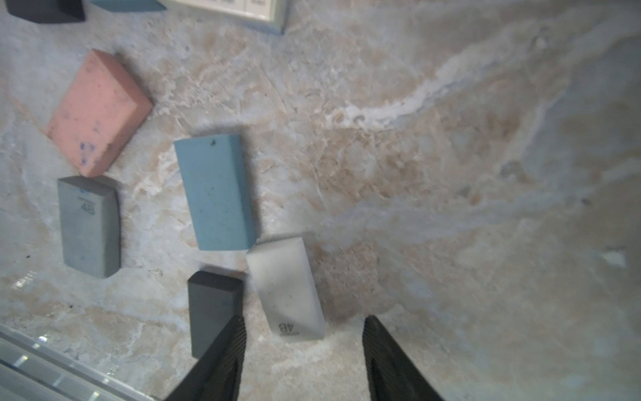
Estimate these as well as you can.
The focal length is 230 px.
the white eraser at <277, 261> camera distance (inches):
3.7
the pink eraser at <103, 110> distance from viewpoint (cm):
8.9
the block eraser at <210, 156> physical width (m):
0.026
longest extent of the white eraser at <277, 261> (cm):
4.6
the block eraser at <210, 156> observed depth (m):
0.086
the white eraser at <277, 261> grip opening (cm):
2.6
